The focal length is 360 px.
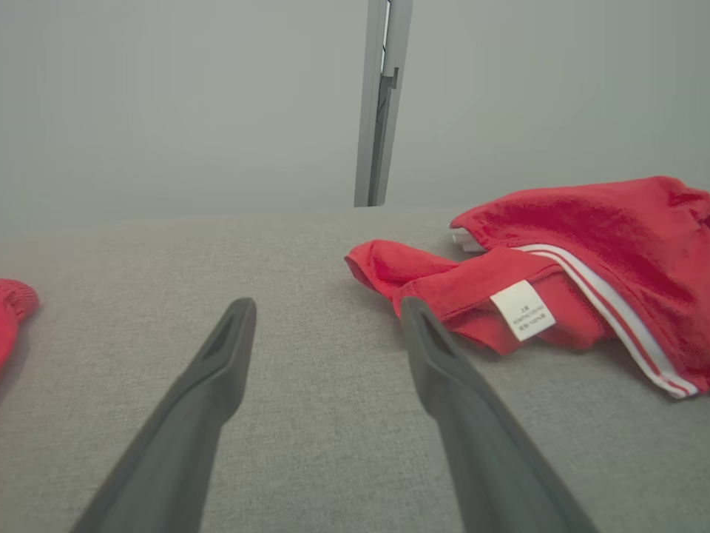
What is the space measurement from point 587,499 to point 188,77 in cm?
69.6

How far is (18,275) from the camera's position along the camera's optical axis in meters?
0.290

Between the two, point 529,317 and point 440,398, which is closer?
point 440,398

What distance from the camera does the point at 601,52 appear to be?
69.3 cm

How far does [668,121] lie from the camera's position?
0.797 metres

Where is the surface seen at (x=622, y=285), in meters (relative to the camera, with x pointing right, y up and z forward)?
(0.164, -0.012, 0.232)

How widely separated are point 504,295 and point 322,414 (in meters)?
0.127

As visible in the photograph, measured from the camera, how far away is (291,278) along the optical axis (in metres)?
0.299

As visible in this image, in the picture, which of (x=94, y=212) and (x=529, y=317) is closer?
(x=529, y=317)

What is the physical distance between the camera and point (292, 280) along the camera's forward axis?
0.976 feet

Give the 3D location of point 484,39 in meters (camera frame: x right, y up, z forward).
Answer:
(0.229, 0.401, 0.648)

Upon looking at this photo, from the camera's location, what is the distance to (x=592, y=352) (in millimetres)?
252

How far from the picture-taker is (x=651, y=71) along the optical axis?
72.9 cm

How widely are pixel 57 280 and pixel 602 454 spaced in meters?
0.395

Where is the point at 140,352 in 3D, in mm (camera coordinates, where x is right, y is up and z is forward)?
(-135, -55, 224)

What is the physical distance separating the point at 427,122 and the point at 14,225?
0.820 metres

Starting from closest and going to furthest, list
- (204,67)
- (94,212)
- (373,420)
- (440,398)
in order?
(440,398) < (373,420) < (204,67) < (94,212)

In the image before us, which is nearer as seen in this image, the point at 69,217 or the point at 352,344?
the point at 352,344

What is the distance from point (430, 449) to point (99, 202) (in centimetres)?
73.6

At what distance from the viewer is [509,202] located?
0.295 meters

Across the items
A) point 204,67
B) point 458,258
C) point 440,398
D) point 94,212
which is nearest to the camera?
point 440,398

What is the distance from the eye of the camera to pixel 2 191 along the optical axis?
0.610 metres

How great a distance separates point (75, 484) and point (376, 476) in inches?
5.51
